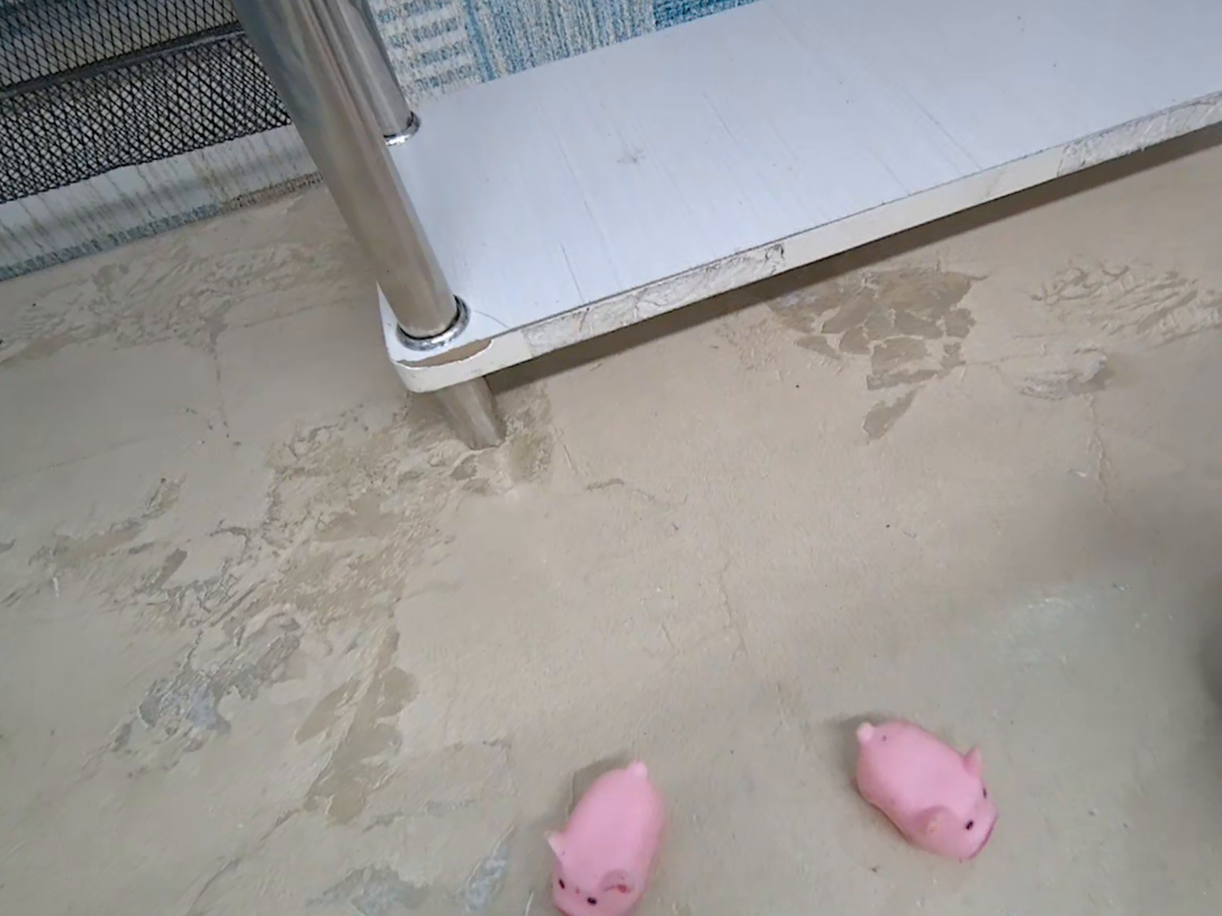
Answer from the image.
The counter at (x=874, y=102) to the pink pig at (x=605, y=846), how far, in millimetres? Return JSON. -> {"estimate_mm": 340}
